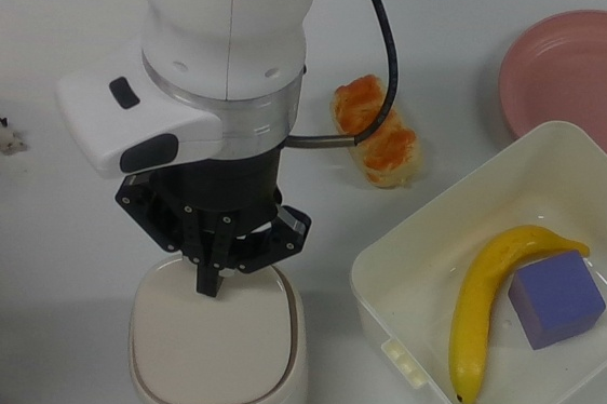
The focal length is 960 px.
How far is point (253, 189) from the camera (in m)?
0.57
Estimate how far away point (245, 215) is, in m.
0.61
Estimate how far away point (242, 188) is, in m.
0.56
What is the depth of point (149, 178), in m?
0.61
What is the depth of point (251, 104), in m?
0.50
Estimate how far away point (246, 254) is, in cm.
64.8
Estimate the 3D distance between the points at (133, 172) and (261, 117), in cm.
7.3
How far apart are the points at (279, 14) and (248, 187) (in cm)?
13.6
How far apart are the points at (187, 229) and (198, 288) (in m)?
0.07
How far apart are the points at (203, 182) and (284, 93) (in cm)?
8.1
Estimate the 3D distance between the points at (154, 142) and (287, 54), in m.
0.08
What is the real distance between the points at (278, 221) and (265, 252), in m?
0.03
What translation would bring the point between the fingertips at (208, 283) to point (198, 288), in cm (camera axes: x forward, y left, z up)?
-1.2, 0.5, -0.3
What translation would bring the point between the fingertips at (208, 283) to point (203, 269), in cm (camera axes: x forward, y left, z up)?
-3.2, -0.3, 1.1
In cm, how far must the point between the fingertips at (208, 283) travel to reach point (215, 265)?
4.6
